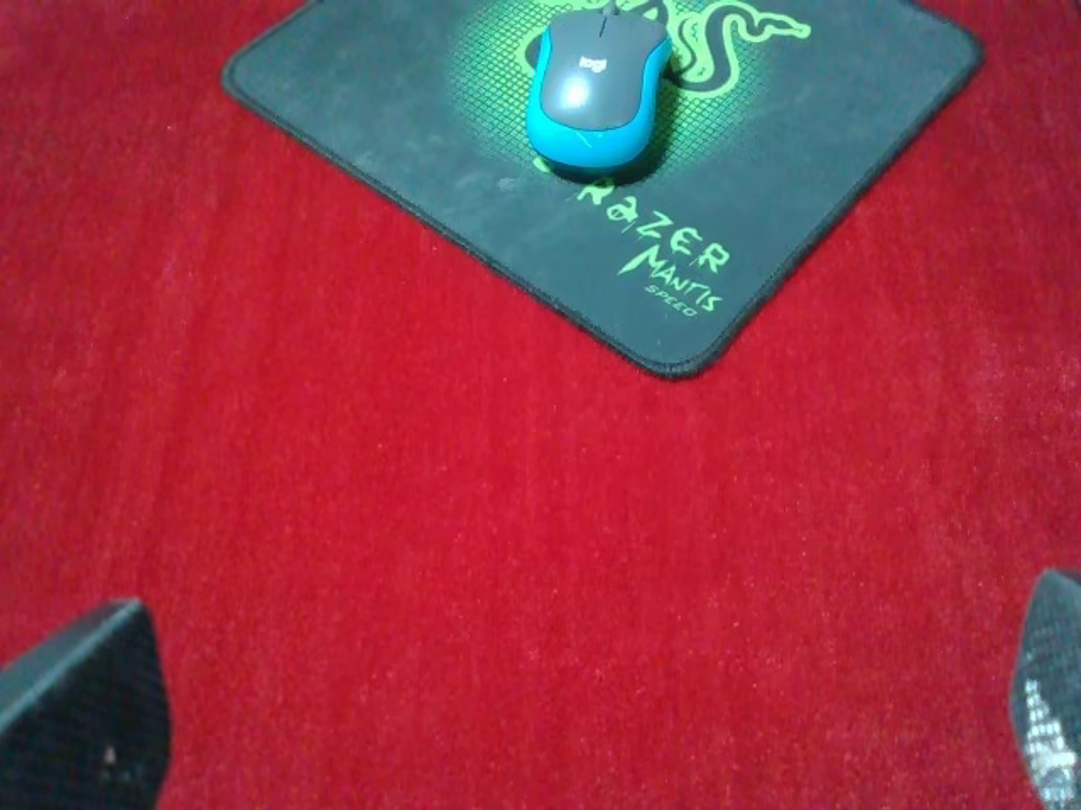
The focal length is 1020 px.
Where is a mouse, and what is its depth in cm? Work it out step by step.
Position in the image: (595, 93)
Edge pixels: (532, 74), (656, 101)
Apparent size = sqrt((656 - 532)^2 + (101 - 74)^2) = 127 px
True size ≈ 5.4 cm
Depth = focal length * true size / apparent size = 1020 * 5.4 / 127 = 43.4 cm
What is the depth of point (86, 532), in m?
0.37
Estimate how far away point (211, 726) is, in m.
0.10
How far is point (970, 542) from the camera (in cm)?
36.2
